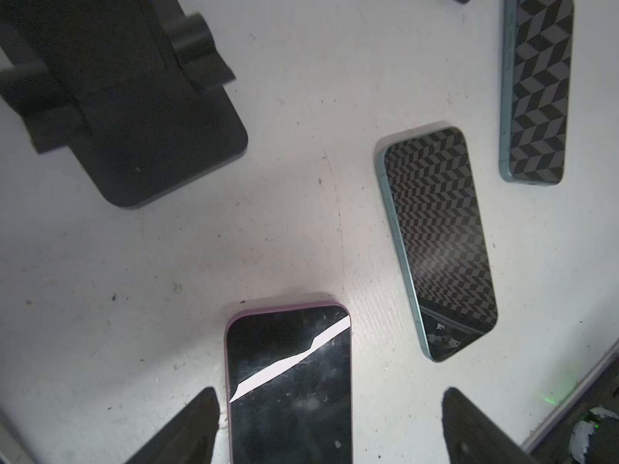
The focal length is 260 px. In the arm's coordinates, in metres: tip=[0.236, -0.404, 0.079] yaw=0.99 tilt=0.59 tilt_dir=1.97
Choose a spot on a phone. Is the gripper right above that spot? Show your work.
Phone: at (287, 345)
Spot straight below the gripper: (287, 351)
Gap right in the image ≈ 0.001 m
Gap up in the image ≈ 0.003 m
Image right, in the arm's axes = (cos(yaw), sin(yaw)) = (cos(0.99), sin(0.99)) = (0.549, 0.836)
Image up, in the arm's axes = (-sin(yaw), cos(yaw)) = (-0.836, 0.549)
Move = gap right × image right + gap up × image up = 0.001 × (0.549, 0.836) + 0.003 × (-0.836, 0.549) = (-0.002, 0.002) m
Target = tip + move = (0.236, -0.404) + (-0.002, 0.002) = (0.234, -0.402) m
Distance to move = √((-0.002)² + 0.002²) = 0.003 m
Lined up (within 0.02 m)? 0.003 < 0.02, so yes
